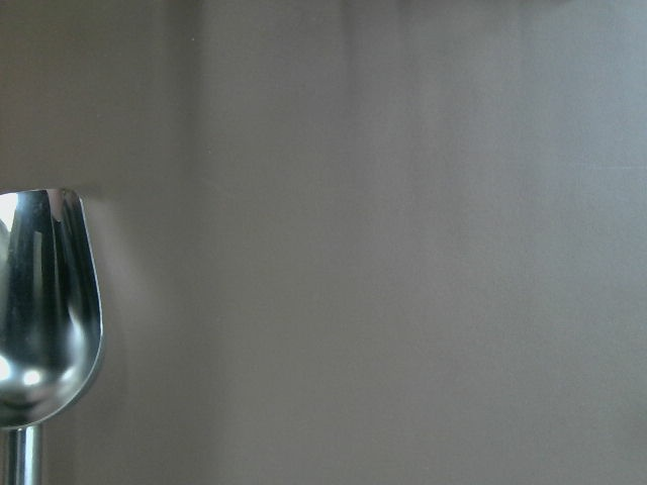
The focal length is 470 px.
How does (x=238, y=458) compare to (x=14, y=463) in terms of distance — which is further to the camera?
(x=238, y=458)

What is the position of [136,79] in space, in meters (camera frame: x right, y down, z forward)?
(-0.127, -0.110, 0.317)

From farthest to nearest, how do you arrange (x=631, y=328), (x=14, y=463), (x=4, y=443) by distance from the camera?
(x=631, y=328) > (x=4, y=443) > (x=14, y=463)

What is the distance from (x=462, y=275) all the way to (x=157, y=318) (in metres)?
0.207

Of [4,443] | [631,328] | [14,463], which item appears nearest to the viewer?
[14,463]

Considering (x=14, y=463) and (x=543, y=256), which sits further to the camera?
(x=543, y=256)

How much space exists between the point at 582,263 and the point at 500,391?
4.16 inches

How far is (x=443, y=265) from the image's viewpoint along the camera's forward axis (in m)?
0.320

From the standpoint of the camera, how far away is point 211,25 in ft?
1.053

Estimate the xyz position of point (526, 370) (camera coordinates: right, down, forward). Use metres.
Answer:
(0.138, 0.088, 0.319)

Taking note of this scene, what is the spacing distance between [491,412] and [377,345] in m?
0.090

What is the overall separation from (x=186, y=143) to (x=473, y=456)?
0.939 ft

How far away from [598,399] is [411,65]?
26.5 centimetres

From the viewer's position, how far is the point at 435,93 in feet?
1.069

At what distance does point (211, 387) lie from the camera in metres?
0.309

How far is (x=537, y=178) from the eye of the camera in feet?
1.070

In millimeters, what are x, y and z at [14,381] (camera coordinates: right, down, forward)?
(-183, 83, 275)

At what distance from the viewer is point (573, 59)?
0.332 metres

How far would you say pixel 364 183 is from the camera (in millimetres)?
320

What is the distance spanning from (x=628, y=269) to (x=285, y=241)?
240mm

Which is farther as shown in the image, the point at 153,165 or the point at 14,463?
the point at 153,165

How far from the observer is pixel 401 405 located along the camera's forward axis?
314 millimetres

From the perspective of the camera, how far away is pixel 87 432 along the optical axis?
11.96 inches
